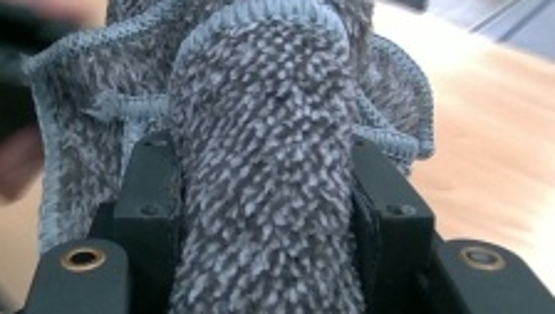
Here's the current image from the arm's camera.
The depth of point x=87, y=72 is 0.115 m.
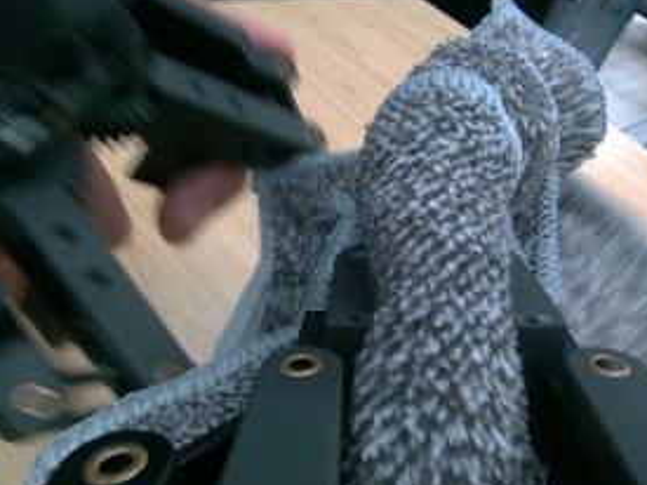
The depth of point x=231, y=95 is 0.136 m.
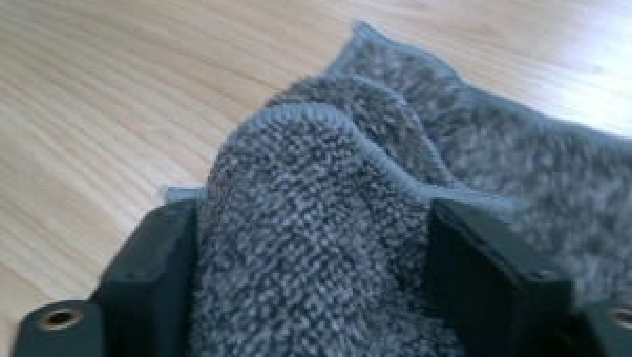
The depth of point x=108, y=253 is 0.138 m.
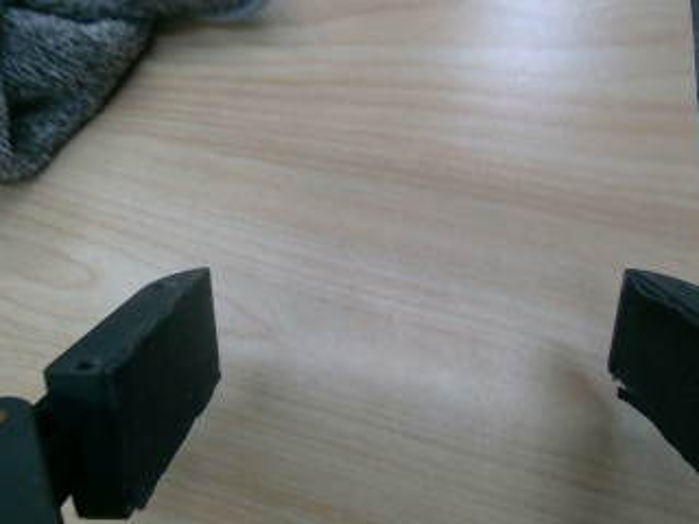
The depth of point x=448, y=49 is 0.184 m.
